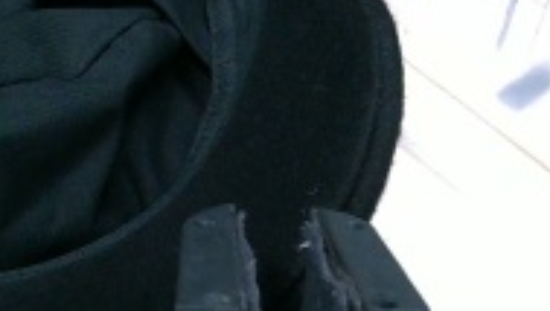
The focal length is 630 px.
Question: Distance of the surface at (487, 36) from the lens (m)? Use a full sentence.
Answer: The scene depth at the surface at (487, 36) is 0.212 m.

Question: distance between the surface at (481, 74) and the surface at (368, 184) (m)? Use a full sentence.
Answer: The distance separating the surface at (481, 74) and the surface at (368, 184) is roughly 0.093 m.

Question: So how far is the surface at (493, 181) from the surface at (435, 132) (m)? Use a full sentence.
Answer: The distance of the surface at (493, 181) from the surface at (435, 132) is about 0.026 m.

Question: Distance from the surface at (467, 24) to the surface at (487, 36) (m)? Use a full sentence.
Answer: The real-world distance between the surface at (487, 36) and the surface at (467, 24) is approximately 0.008 m.

